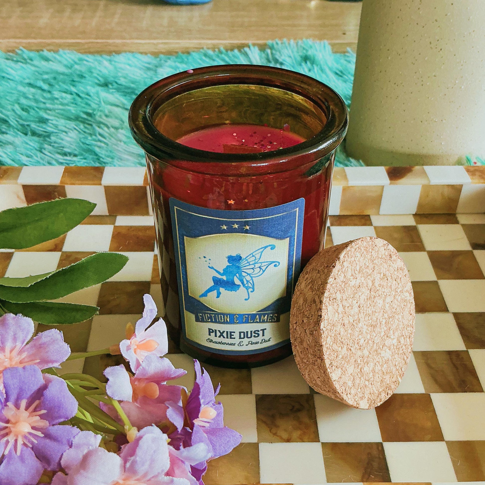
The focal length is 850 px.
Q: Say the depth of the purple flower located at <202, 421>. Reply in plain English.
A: Its depth is about 27.5 cm.
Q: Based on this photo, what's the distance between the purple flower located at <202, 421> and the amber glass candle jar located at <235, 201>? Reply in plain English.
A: Close to 8.1 cm.
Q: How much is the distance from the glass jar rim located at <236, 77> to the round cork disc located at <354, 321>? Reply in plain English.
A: 11.0 cm or so.
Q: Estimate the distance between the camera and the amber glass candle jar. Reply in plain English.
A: I'd estimate 30.8 cm.
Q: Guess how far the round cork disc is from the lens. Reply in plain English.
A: It's 32.6 cm away.
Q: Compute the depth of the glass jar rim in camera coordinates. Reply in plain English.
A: Around 34.8 cm.
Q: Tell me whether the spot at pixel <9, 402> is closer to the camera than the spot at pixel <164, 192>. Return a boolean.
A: True
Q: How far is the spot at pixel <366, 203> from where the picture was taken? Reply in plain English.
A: Maybe 44.7 cm.
